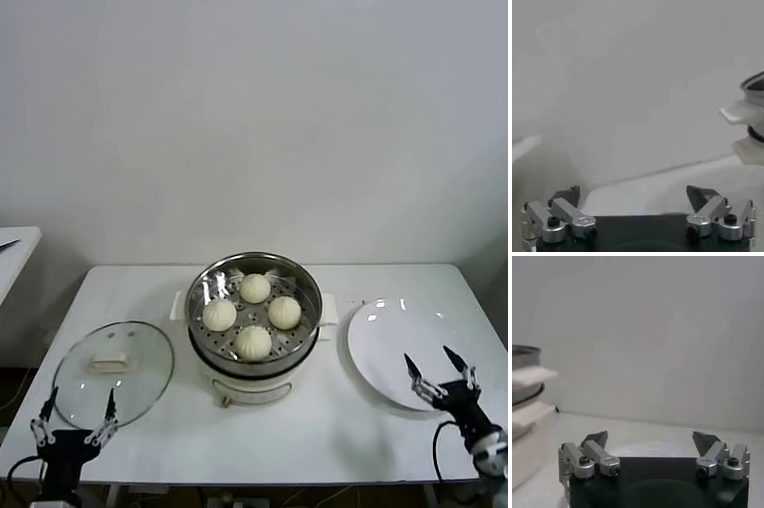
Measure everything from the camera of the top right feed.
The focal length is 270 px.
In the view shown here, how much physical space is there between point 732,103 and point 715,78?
0.246 ft

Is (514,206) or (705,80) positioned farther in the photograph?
(514,206)

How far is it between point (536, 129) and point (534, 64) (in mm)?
184

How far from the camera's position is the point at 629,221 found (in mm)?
171

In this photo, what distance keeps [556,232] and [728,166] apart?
588mm

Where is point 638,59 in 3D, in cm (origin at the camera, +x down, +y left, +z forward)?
(-17.1, -0.1, 69.0)

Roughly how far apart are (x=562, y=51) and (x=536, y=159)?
32.7 cm

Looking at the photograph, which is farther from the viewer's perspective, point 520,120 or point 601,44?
point 520,120

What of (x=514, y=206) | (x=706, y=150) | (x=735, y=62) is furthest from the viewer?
(x=514, y=206)

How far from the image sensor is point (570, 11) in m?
0.676

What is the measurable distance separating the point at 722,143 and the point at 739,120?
371 millimetres

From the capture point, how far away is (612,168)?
764 millimetres

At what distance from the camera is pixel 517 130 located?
76.1 cm

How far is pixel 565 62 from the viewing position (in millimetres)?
706

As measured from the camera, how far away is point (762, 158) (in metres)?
0.373

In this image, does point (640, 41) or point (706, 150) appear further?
point (706, 150)

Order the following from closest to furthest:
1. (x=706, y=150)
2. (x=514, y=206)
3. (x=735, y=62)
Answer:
(x=735, y=62) → (x=706, y=150) → (x=514, y=206)

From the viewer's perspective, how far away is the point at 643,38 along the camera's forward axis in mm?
676

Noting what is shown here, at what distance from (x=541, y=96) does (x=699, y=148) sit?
1.511 feet

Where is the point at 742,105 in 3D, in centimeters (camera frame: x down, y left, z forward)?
(-3.0, -14.8, 38.9)

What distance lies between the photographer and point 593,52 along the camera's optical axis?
69.5 centimetres

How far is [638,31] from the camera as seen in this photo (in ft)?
2.208

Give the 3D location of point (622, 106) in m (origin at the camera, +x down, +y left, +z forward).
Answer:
(-0.052, 0.043, 0.722)
